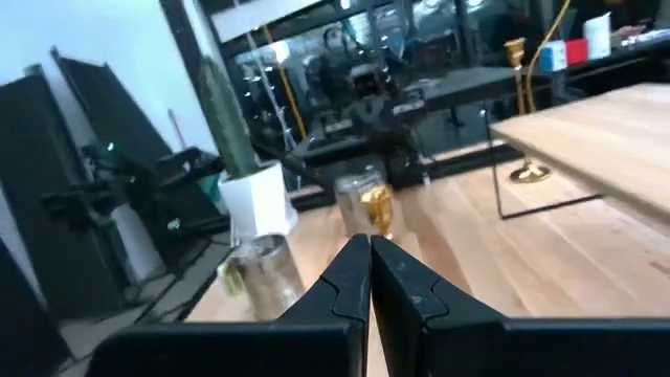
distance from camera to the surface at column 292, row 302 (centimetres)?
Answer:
Approximately 44.7 cm.
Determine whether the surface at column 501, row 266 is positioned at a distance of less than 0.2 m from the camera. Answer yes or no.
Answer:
no
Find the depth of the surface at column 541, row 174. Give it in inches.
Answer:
About 24.4 in from the camera.
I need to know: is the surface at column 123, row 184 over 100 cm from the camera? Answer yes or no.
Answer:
no
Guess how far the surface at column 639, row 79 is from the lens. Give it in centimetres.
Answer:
I'd say 233.7 cm.
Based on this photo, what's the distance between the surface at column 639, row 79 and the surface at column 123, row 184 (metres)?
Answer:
~3.099 m
